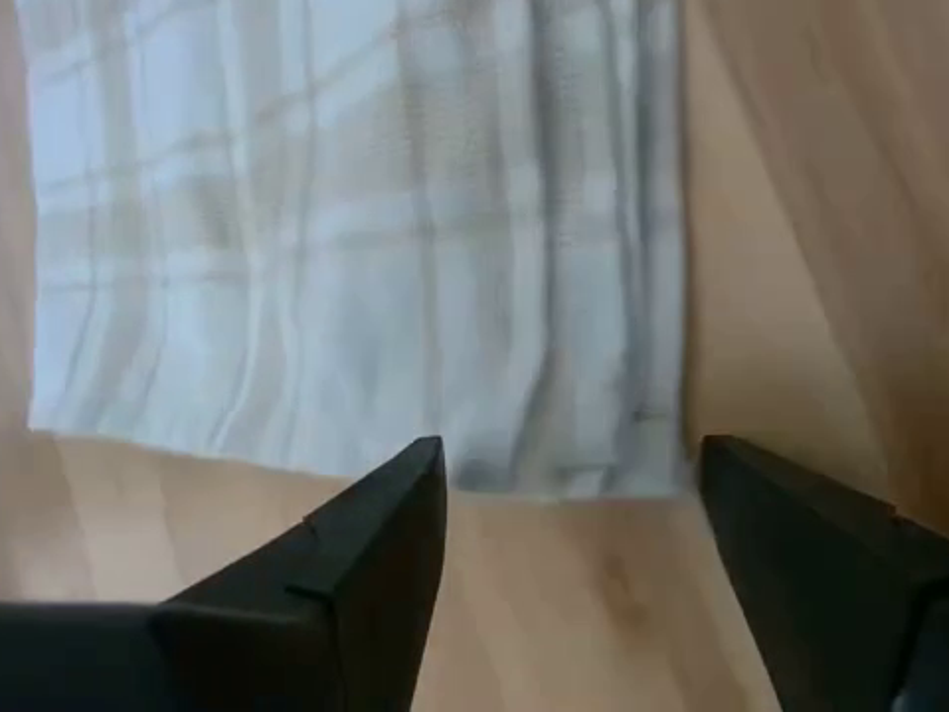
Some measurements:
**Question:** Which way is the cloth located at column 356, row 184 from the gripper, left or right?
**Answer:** Pretty sure it's left.

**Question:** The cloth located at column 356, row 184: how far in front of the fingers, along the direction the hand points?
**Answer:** Approx. 0.051 meters.

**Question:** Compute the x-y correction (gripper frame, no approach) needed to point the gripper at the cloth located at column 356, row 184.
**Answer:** Go 0.045 meters to the left and 0.044 meters up.

